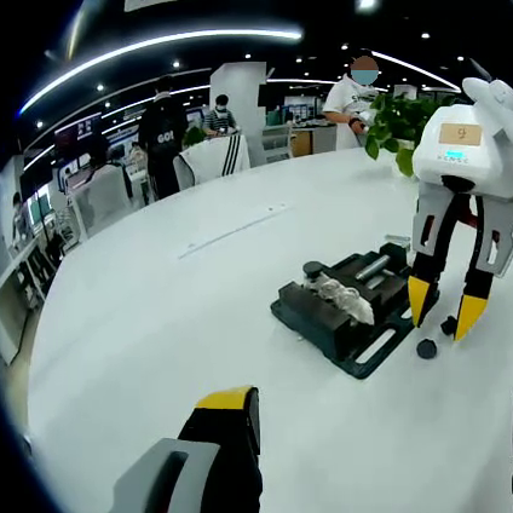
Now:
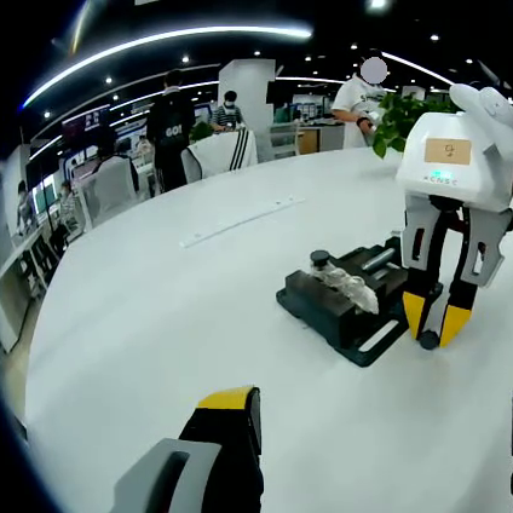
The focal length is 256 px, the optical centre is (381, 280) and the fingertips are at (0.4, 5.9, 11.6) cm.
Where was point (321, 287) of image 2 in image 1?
[315, 299]
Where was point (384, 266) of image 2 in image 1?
[379, 273]
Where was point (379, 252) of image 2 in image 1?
[373, 259]
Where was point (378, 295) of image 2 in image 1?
[373, 306]
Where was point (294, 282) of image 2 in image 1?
[288, 294]
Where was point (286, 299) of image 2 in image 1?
[280, 310]
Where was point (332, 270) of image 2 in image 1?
[325, 281]
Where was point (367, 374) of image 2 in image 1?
[365, 385]
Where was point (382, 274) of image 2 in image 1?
[378, 281]
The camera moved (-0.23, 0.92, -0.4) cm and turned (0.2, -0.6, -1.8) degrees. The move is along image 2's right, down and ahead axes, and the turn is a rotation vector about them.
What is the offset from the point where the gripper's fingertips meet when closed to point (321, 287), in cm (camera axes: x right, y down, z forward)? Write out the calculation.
Same point in image 1: (315, 299)
Lens distortion: small
Corrected for the turn = (315, 299) rotated by (-0.2, 0.6, 1.8) degrees = (317, 298)
Parallax in y = 298 - 287 = 11 px
Pixels from centre = 298 - 280 = 18 px
Depth = (focal length * move down - pixels from centre * move ahead) / parallax = (256 * 0.92 - 18 * (-0.4)) / 11 = (235.52 - (-7.2)) / 11 = 242.72 / 11 = 22.1 cm
Right of the camera = (x - centre x) * depth / focal length = (321 - 381) * 22.1 / 256 = -5.2 cm
Down from the camera = (y - centre y) * depth / focal length = (287 - 280) * 22.1 / 256 = 0.6 cm
From the fingertips = (right, down, depth) - fingertips = (-5.2, 0.6, 22.1) - (0.4, 5.9, 11.6) = (-5.6, -5.3, 10.5) cm
Between the fingers? no
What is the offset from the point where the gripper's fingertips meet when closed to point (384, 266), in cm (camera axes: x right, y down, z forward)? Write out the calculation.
Same point in image 1: (379, 273)
Lens distortion: small
Corrected for the turn = (379, 273) rotated by (-0.2, 0.6, 1.8) degrees = (382, 274)
Parallax in y = 274 - 266 = 8 px, too small to triangulate
Depth by eye ≈ 29.9 cm
Right of the camera = (x - centre x) * depth / focal length = (384 - 381) * 29.9 / 256 = 0.4 cm
Down from the camera = (y - centre y) * depth / focal length = (266 - 280) * 29.9 / 256 = -1.6 cm
From the fingertips = (right, down, depth) - fingertips = (0.4, -1.6, 29.9) - (0.4, 5.9, 11.6) = (0.0, -7.5, 18.3) cm
Between the fingers? no
